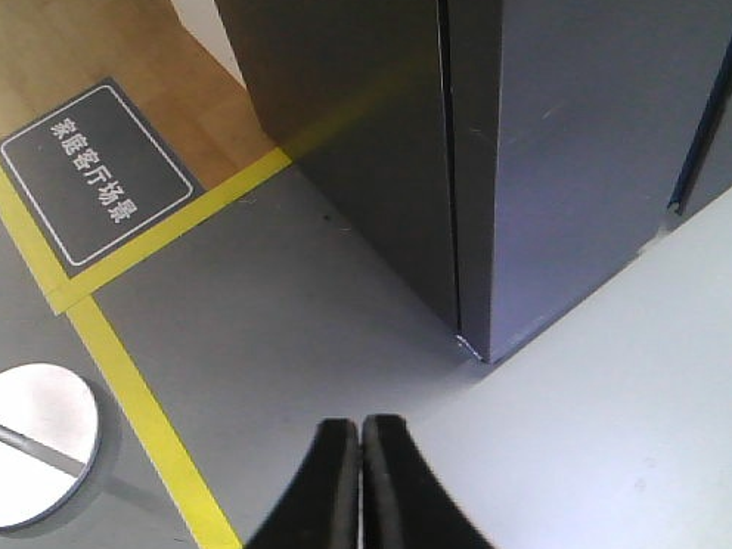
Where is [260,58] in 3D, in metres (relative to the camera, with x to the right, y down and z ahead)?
(-0.169, -0.345, 1.165)

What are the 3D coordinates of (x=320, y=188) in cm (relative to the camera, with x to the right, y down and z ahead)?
(-8.5, -16.1, 136.2)

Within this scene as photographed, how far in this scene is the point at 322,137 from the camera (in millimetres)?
1148

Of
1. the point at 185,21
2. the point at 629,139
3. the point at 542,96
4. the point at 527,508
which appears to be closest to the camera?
the point at 542,96

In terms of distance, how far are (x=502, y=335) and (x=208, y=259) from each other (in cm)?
58.0

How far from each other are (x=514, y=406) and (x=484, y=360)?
8.4cm

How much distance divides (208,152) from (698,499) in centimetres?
106.1

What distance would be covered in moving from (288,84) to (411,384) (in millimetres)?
513

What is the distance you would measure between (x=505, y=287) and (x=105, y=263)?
2.685ft

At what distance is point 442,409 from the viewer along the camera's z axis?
45.86 inches

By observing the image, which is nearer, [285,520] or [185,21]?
[285,520]

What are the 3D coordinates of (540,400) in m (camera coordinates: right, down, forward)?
(0.270, 0.196, 1.147)

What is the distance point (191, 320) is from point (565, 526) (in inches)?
27.72

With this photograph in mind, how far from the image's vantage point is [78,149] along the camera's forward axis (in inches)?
61.20

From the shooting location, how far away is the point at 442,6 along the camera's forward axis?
62.9 cm

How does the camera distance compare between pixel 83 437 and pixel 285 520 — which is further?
pixel 83 437

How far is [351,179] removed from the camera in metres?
1.15

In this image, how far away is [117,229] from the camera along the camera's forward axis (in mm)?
1436

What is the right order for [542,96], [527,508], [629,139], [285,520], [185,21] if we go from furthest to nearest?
1. [185,21]
2. [527,508]
3. [629,139]
4. [542,96]
5. [285,520]

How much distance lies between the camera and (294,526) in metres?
0.08

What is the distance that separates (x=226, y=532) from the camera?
3.696ft

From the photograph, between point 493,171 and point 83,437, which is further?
point 83,437

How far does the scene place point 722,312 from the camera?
117.5 centimetres
